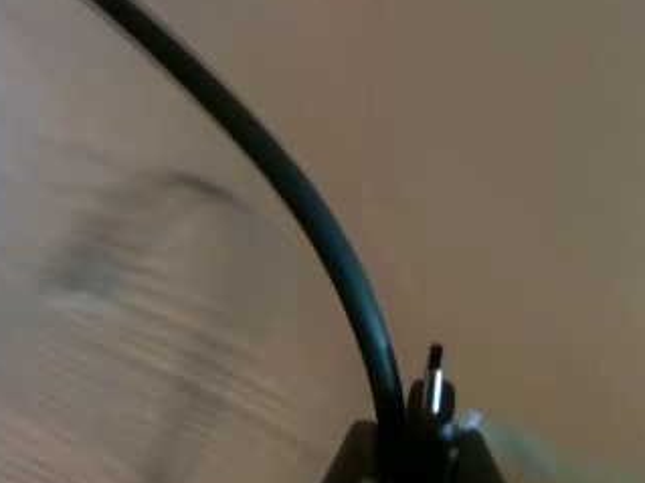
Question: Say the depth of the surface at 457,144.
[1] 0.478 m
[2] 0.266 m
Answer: 1

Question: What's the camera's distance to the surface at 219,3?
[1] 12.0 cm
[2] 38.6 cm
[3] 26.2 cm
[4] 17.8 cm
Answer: 2

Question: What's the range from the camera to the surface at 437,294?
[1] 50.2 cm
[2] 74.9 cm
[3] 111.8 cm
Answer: 1

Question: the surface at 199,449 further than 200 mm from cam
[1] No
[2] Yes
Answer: 2

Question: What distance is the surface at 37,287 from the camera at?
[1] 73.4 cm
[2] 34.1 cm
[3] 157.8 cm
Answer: 2

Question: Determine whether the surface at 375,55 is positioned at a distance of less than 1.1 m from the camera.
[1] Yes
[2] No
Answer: 1

